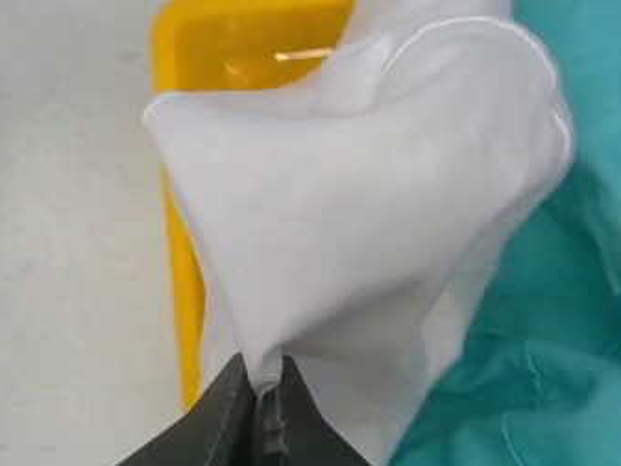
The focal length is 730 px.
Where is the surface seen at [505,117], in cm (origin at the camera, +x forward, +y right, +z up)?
(15.4, 4.1, 2.4)

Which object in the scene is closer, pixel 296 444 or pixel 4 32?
pixel 296 444

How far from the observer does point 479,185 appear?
0.146 metres

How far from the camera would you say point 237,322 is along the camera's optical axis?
5.15 inches

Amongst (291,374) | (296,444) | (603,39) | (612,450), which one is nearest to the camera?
(296,444)

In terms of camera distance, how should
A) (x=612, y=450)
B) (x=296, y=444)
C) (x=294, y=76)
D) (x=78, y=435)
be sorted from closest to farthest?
(x=296, y=444) → (x=612, y=450) → (x=294, y=76) → (x=78, y=435)

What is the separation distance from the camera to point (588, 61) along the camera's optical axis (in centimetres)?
23.8

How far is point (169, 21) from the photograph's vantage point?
31.0cm

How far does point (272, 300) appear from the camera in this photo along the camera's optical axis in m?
0.132

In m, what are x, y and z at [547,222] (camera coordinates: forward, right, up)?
(0.277, 0.090, 0.003)

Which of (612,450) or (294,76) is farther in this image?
(294,76)

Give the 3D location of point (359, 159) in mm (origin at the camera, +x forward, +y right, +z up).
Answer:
(139, 9, 14)

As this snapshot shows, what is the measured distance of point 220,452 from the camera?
0.299 feet

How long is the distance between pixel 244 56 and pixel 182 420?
0.902 ft

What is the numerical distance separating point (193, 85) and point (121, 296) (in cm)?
12.7

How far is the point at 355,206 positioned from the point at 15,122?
310 mm

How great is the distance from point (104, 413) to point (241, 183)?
0.296 meters

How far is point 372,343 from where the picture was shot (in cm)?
14.8

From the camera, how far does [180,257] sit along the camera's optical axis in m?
0.313

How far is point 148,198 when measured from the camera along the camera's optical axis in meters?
0.381

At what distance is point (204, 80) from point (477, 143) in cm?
21.3

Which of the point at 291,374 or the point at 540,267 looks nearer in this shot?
the point at 291,374

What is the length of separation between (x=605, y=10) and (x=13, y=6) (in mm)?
295
